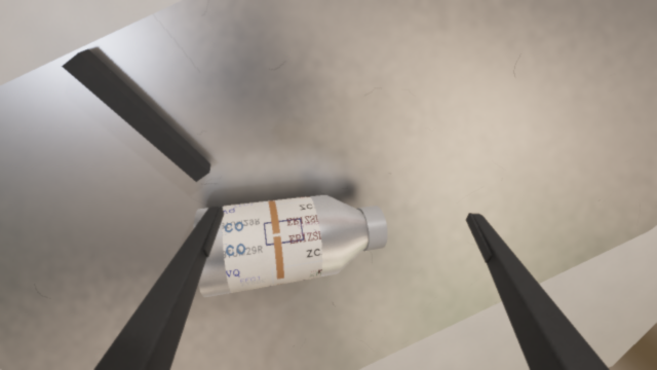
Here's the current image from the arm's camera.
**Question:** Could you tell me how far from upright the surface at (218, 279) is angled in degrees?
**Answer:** 84 degrees

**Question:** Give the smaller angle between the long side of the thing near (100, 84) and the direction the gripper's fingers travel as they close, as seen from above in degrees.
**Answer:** 57 degrees

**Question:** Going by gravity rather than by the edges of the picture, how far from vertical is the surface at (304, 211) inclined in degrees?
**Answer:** 11 degrees

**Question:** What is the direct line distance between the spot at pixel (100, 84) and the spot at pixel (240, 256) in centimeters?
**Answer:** 10.6cm

